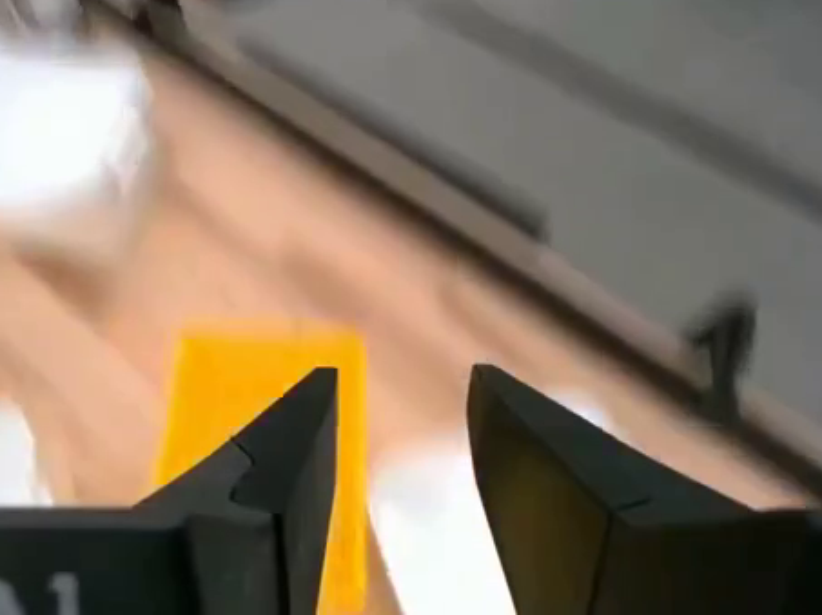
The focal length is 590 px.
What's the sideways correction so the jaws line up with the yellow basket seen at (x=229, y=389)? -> left: 3.3 in
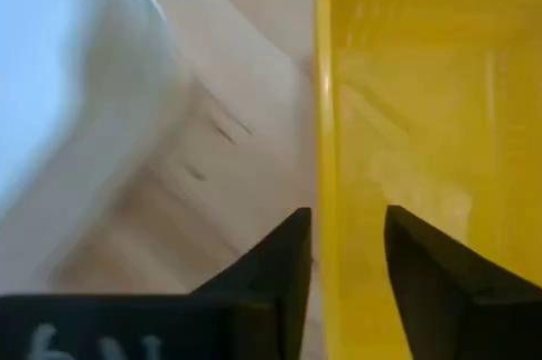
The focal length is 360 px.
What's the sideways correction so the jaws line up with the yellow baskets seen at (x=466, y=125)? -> right: 3.0 in
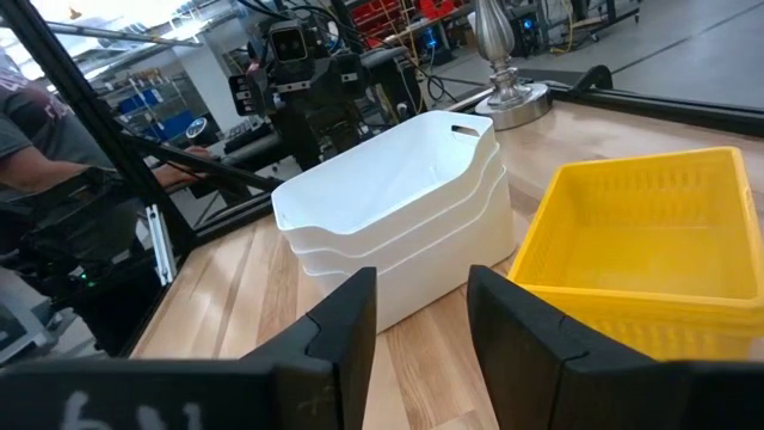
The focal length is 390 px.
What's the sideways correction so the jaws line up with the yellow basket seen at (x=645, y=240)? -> right: 7.7 in
